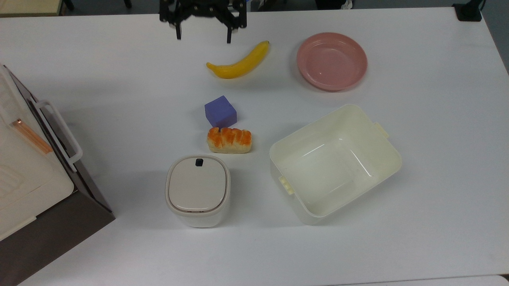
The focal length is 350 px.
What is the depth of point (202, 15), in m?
0.609
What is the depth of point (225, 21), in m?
0.614
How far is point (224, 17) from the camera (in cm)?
60.8
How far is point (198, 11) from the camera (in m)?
0.600
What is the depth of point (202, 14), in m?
0.608
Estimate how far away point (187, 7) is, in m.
0.593
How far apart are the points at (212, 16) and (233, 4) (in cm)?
4.1
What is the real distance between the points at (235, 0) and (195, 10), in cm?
6.8
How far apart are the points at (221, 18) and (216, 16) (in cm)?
1.0
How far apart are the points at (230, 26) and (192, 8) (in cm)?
7.7
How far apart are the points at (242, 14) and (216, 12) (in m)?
0.044
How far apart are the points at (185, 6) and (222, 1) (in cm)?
6.2
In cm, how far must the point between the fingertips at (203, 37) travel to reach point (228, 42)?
4.7
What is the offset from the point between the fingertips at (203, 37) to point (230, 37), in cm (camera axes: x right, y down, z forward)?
5.1, 0.3, -0.8
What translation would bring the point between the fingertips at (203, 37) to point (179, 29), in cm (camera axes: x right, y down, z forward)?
-3.9, -0.5, -3.5
